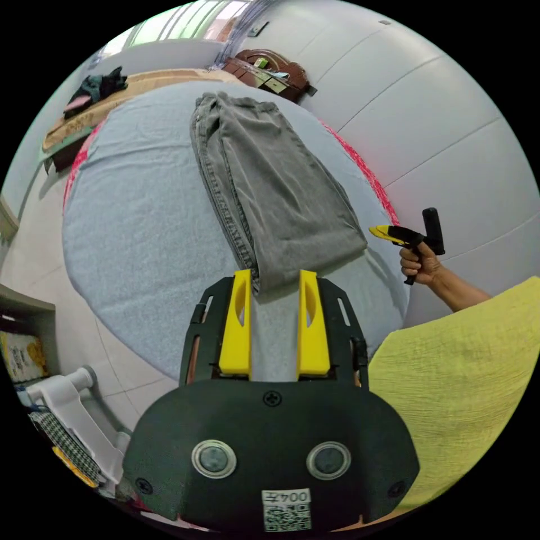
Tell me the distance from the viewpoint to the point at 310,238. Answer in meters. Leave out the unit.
0.367
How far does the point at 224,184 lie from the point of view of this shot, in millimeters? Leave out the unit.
284
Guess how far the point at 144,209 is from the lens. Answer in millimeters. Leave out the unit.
217
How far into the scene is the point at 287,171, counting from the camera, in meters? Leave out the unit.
0.405
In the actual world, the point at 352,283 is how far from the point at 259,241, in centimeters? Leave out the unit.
31.2
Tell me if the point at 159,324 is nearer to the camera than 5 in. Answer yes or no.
No.
